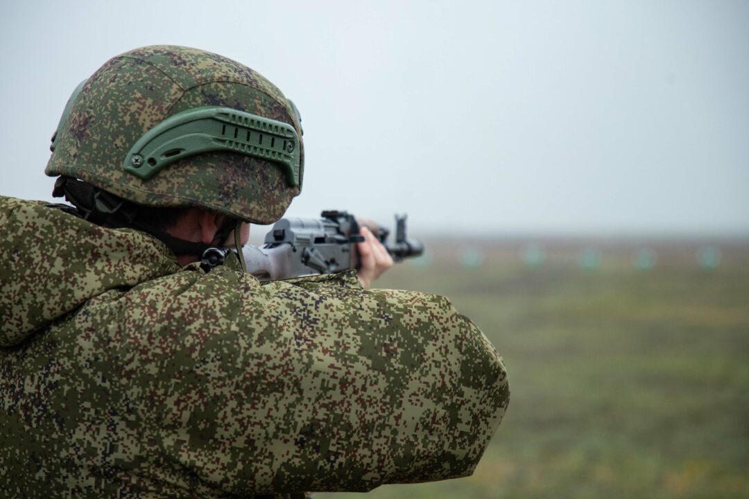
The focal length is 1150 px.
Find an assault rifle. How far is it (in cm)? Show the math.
Pixel: (320, 247)
Opposite edges: (245, 256), (420, 241)
Apparent span = sqrt((420 - 245)**2 + (256 - 241)**2) = 176 px
Actual span ~ 24.7 cm
Distance from the camera = focal length * actual span / apparent span = 1150 * 24.7 / 176 = 161.4 cm
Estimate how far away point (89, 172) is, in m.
1.095
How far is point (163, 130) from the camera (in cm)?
108.2
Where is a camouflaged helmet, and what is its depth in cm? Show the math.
Pixel: (182, 135)
Opposite edges: (63, 113), (303, 158)
Apparent span = sqrt((303 - 63)**2 + (158 - 113)**2) = 244 px
Actual span ~ 23.4 cm
Distance from the camera = focal length * actual span / apparent span = 1150 * 23.4 / 244 = 110.3 cm
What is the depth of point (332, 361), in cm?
102.0
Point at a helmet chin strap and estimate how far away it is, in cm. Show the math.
Pixel: (125, 218)
Opposite edges: (54, 191), (241, 253)
Apparent span = sqrt((241 - 54)**2 + (253 - 191)**2) = 197 px
Actual span ~ 18.9 cm
Distance from the camera = focal length * actual span / apparent span = 1150 * 18.9 / 197 = 110.3 cm
